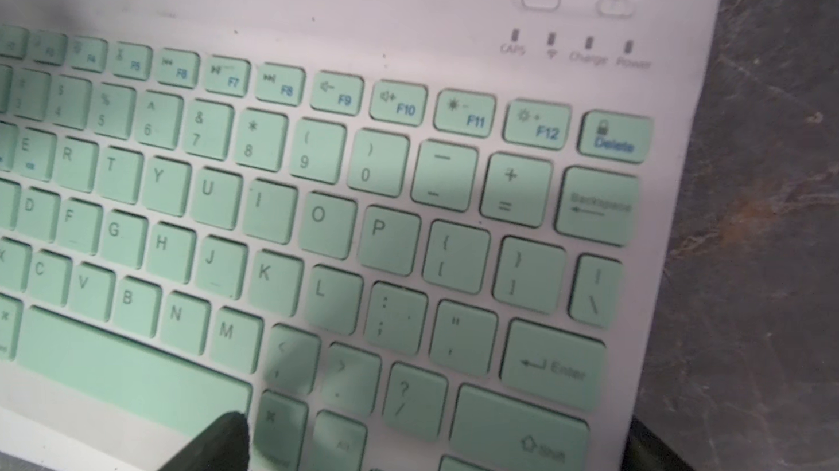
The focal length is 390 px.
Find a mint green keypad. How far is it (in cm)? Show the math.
Pixel: (410, 412)
Edge pixels: (406, 432), (422, 370)
Apparent span = √((422 − 406)² + (432 − 370)²) = 64 px
Physical span ≈ 1.5 cm
Distance from the camera = focal length × physical span / apparent span = 390 × 1.5 / 64 = 9.1 cm
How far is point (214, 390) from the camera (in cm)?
10.6
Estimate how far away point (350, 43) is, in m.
0.10
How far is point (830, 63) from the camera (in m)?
0.11
